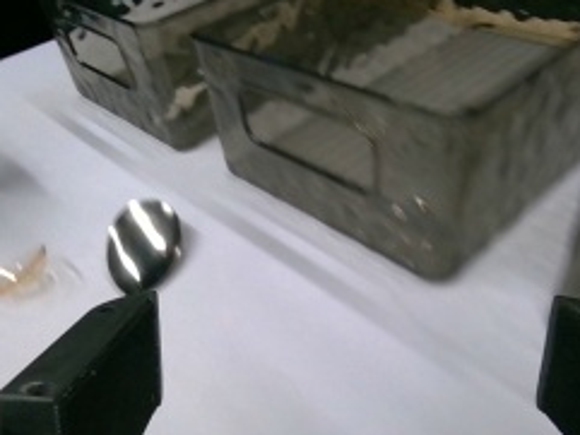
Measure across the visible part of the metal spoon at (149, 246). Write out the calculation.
True span ~ 3.4 cm
Edges: (107, 246), (179, 246)
Span in pixels = 179 - 107 = 72 px
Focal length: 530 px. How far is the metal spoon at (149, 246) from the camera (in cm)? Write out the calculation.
Depth = focal length * true span / span in pixels = 530 * 3.4 / 72 = 25.0 cm
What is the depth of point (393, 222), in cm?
21.3
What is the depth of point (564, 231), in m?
0.230
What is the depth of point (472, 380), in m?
0.183
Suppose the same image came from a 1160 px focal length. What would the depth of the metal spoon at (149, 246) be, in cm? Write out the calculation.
Depth = focal length * true span / span in pixels = 1160 * 3.4 / 72 = 54.8 cm
